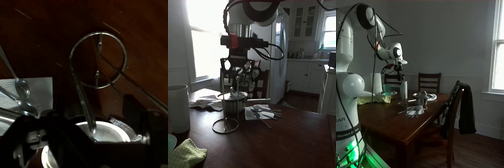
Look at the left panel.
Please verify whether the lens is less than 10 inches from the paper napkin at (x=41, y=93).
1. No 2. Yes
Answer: 1.
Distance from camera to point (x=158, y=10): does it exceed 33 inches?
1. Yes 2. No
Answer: 2.
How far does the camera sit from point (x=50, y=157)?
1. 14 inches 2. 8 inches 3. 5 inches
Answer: 1.
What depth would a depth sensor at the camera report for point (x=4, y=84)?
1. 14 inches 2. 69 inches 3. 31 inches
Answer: 1.
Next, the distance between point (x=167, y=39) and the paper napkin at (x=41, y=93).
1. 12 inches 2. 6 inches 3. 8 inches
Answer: 1.
